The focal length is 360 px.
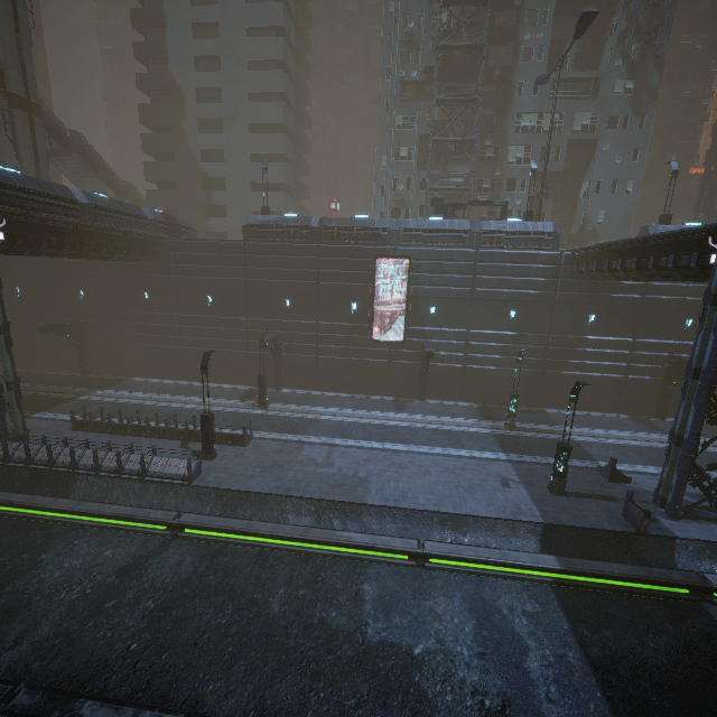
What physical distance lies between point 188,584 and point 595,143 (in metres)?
49.0

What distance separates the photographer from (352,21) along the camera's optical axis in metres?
64.2

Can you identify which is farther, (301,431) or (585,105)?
(585,105)

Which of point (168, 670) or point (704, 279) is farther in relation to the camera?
point (704, 279)

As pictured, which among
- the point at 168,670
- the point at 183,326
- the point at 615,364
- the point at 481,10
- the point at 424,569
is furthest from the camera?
the point at 481,10

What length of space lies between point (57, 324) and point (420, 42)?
141 feet

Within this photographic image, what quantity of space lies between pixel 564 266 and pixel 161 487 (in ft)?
94.6

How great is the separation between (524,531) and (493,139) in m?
38.0

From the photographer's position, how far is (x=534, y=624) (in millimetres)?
11625

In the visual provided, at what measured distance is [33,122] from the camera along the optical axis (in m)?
28.6

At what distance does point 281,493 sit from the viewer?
16.2 m

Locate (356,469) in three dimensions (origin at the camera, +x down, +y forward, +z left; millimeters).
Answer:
(5718, 18391, 86)

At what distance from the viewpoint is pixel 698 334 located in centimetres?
1467

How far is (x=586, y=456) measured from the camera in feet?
68.3

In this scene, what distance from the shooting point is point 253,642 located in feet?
35.1

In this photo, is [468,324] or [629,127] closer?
[468,324]

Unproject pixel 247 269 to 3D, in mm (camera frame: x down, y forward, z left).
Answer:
(-7162, 28828, 8964)

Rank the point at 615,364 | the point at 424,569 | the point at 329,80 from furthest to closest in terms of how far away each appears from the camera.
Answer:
the point at 329,80 > the point at 615,364 > the point at 424,569

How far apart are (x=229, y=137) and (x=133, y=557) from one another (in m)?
42.3

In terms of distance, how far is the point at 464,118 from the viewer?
35969mm

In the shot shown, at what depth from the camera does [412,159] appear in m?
38.6

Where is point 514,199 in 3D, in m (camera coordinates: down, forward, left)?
(-16.91, 38.25, -16.67)

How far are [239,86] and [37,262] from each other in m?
27.0
